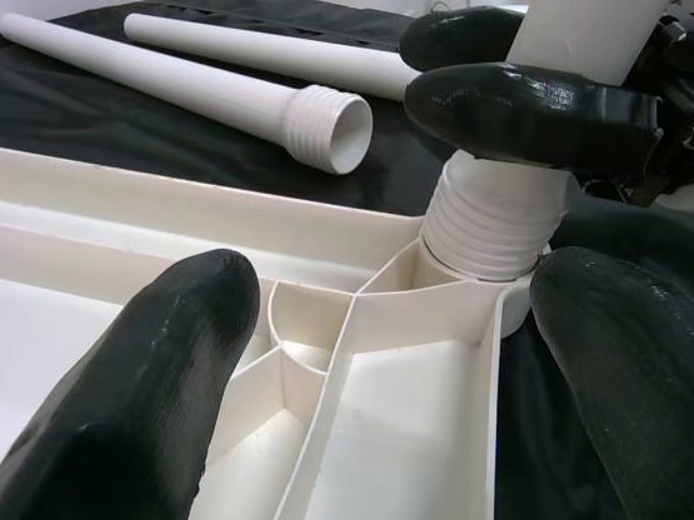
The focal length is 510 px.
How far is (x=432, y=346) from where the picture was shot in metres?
0.200

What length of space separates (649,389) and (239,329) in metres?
0.062

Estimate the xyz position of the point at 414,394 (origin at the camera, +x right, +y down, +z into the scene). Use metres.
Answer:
(0.025, 0.049, 0.185)

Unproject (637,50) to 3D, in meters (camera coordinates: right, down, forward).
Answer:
(0.077, -0.055, 0.130)

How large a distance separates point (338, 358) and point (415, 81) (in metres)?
0.095

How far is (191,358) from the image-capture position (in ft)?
0.220

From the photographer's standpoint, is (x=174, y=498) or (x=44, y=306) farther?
(x=44, y=306)

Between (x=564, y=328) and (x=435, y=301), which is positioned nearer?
(x=564, y=328)

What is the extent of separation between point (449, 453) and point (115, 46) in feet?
1.332

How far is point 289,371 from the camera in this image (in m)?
0.173

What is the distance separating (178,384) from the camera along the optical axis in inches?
2.49

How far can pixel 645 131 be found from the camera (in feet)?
0.411

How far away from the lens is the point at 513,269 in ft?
0.607

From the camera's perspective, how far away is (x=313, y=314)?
18.9cm

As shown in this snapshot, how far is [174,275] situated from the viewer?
0.263 feet

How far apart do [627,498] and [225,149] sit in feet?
1.018

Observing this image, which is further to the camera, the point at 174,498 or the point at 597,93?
the point at 597,93

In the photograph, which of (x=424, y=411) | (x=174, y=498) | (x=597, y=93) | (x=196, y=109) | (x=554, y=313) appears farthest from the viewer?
(x=196, y=109)

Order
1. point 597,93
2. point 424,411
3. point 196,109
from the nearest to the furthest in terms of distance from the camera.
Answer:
point 597,93 < point 424,411 < point 196,109

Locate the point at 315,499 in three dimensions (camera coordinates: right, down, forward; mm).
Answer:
(-10, 74, 157)

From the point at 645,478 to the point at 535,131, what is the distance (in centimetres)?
8.4

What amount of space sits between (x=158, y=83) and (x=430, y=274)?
0.929 ft

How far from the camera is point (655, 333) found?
0.068 m
